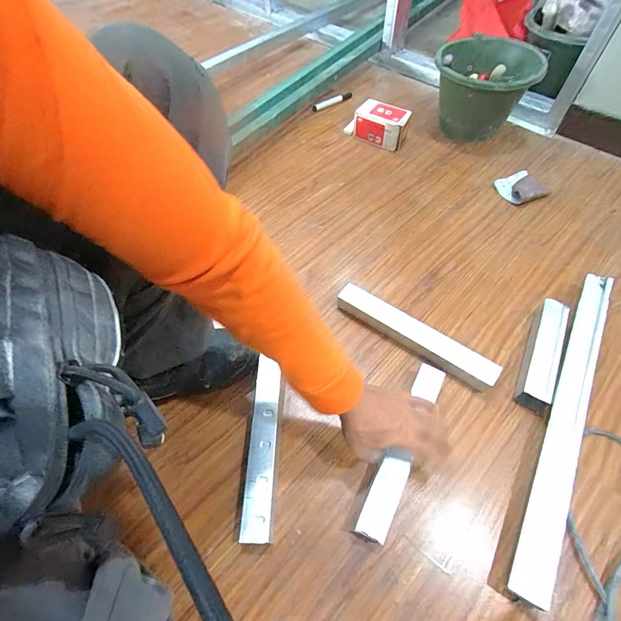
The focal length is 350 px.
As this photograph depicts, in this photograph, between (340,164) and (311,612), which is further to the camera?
(340,164)

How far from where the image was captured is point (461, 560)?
45.2 cm

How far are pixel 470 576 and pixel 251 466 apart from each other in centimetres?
31.2

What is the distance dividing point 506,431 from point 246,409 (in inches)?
15.95

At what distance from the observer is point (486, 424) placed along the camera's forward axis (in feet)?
1.79

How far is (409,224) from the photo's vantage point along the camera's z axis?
0.78 m

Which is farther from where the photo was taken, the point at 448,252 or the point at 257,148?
the point at 257,148

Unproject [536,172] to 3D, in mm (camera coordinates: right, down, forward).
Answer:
(532, -326, 826)

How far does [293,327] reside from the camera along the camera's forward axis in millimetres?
329

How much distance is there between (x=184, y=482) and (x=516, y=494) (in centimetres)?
47.1

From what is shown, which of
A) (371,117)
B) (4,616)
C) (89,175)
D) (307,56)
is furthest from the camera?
(307,56)

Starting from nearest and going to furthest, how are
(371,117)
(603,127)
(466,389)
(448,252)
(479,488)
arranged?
(479,488)
(466,389)
(448,252)
(371,117)
(603,127)

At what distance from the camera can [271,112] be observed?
93.4 cm

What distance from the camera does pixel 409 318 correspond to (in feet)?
2.01

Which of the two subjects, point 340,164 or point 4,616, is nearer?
point 4,616

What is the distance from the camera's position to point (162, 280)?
0.26 meters

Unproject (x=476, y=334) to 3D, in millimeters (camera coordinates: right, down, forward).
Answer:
(302, 43, 639)

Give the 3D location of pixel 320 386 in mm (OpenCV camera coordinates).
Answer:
(10, 83, 380)

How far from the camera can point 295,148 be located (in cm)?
96.9

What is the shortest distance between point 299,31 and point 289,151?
72.3 centimetres

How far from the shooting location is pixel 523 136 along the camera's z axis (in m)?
0.94

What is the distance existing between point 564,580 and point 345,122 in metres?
1.07

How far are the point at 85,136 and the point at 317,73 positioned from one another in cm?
109.1
